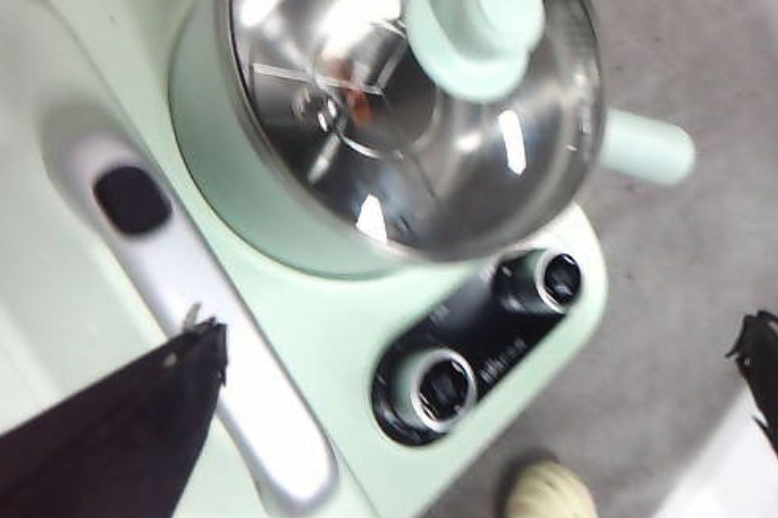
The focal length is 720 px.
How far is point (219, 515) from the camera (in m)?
0.24
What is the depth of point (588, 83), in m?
0.30
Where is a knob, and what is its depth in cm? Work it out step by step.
Pixel: (536, 282)
Edges: (495, 276), (580, 286)
Size in pixels = sqrt((580 - 495)^2 + (286 - 276)^2) = 86 px
True size: about 4.3 cm
Depth = focal length * true size / size in pixels = 720 * 4.3 / 86 = 36.0 cm
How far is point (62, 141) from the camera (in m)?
0.22
